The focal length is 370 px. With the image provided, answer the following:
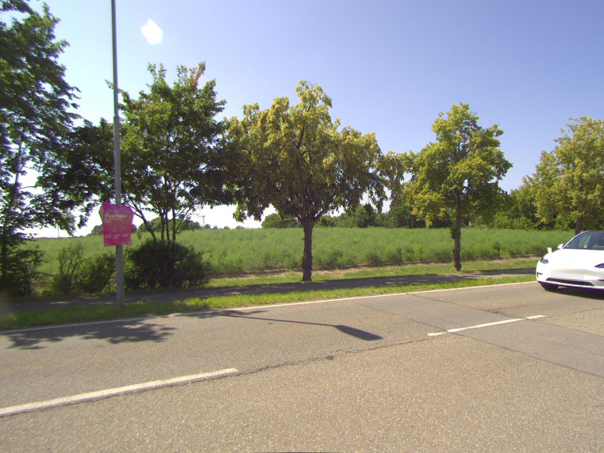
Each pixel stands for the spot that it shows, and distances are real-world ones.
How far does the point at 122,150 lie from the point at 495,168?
56.3ft

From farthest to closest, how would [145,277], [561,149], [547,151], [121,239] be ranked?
[547,151], [561,149], [145,277], [121,239]

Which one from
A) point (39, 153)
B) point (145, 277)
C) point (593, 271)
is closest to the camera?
point (593, 271)

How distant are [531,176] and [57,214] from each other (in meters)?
25.1

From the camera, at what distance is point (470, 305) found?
297 inches

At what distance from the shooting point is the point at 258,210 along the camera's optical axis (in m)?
13.6

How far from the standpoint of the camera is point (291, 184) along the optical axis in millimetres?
13785

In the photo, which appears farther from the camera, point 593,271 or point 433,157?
point 433,157

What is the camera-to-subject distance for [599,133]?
2253 cm

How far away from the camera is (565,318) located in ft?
21.3

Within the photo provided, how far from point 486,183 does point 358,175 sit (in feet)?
23.0

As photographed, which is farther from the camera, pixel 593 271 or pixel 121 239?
pixel 593 271

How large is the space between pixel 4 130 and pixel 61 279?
6.48 metres

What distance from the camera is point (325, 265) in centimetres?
2410

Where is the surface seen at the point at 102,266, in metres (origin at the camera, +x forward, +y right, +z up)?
(12.57, -6.73, -1.31)

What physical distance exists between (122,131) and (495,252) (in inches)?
1240

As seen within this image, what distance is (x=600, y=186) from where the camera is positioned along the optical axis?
21886 mm

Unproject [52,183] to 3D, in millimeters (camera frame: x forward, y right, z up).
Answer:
(12909, -8656, 1424)

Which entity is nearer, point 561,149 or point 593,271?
point 593,271

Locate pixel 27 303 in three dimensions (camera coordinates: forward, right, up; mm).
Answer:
(9173, -6770, -1821)

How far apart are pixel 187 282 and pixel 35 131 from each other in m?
6.71

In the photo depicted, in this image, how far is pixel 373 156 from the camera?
15.3 meters

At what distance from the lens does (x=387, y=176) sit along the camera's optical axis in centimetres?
1546
